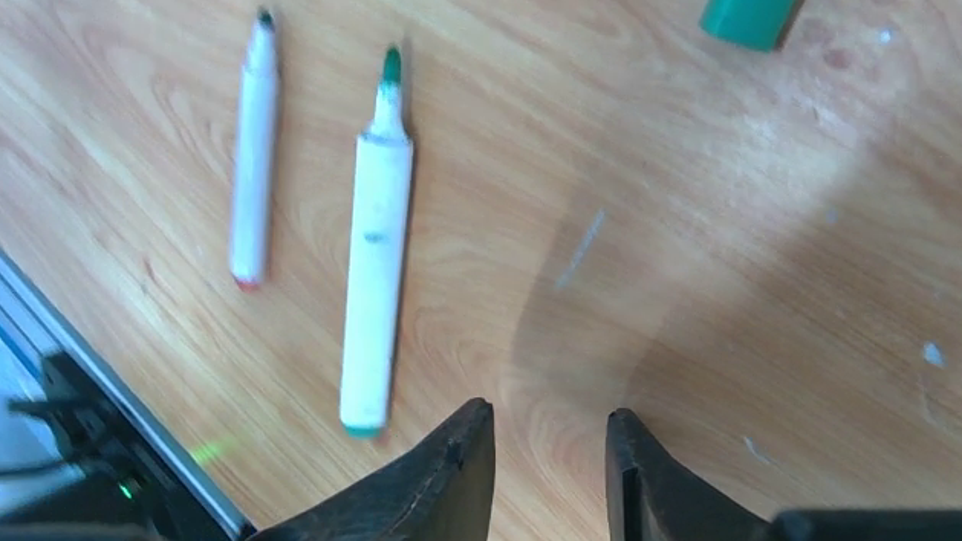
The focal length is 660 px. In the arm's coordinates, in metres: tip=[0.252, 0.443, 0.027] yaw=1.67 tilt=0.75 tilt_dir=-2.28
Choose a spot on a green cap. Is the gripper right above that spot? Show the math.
Green cap: at (759, 3)
Going straight down, the gripper lands at: (574, 397)
Offset right in the picture ≈ 0.041 m
Offset up in the picture ≈ 0.081 m
Picture right, in the arm's axes = (cos(yaw), sin(yaw)) = (cos(1.67), sin(1.67)) = (-0.099, 0.995)
Picture up, in the arm's axes = (-sin(yaw), cos(yaw)) = (-0.995, -0.099)
Move = offset right × picture right + offset up × picture up = 0.041 × (-0.099, 0.995) + 0.081 × (-0.995, -0.099) = (-0.085, 0.033) m
New position = tip + move = (0.252, 0.443) + (-0.085, 0.033) = (0.167, 0.476) m
Length of the move = √((-0.085)² + 0.033²) = 0.091 m
Lined up (within 0.02 m)? 0.091 ≥ 0.02, so no
